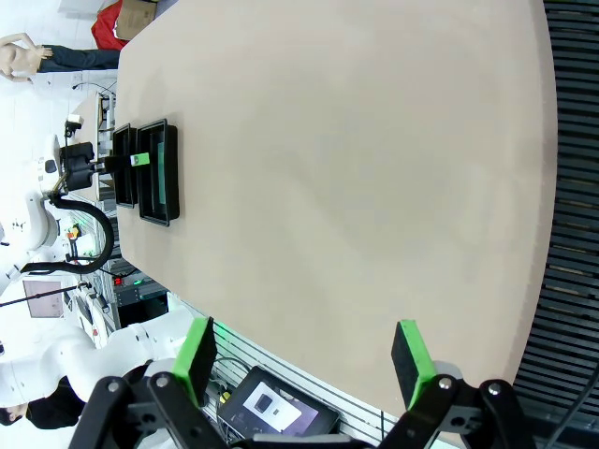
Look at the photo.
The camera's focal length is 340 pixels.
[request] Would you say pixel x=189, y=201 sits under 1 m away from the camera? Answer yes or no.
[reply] yes
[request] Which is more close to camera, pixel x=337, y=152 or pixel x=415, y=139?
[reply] pixel x=415, y=139
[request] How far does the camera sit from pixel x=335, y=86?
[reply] 0.324 m
